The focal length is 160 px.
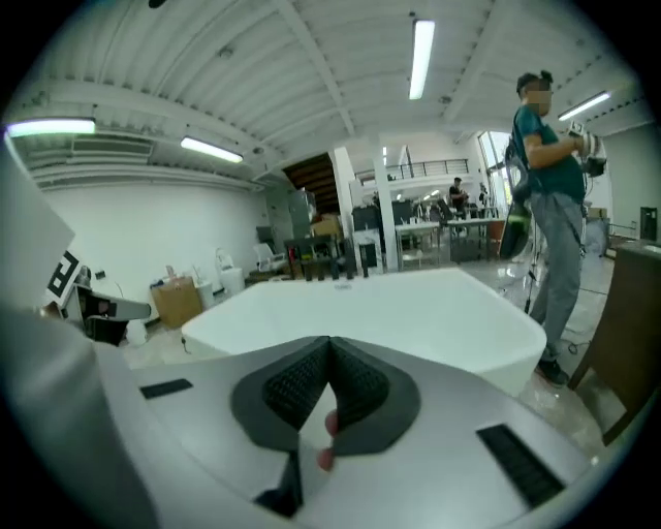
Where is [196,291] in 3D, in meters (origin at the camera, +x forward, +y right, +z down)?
(2.216, -2.348, 0.539)

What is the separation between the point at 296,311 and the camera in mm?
960

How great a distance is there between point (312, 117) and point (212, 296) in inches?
138.46

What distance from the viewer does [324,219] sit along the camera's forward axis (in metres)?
3.425

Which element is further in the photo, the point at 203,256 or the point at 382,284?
the point at 203,256

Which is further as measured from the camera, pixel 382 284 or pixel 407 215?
pixel 407 215

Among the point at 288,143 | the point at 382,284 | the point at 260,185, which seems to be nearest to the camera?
the point at 382,284

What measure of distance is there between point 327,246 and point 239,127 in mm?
2983

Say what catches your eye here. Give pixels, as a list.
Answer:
- bathtub (392, 311)

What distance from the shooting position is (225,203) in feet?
11.314

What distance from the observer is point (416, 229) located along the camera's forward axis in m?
2.494

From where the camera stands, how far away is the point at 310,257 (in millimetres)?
3530

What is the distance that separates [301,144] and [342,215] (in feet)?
6.079

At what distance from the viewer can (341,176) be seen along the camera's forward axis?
338.0cm

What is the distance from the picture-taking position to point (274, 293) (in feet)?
3.514

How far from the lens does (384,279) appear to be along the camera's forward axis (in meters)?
0.889

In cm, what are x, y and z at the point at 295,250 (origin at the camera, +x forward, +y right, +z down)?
(360.2, -81.4, -25.1)

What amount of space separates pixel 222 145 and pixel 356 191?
11.896 feet
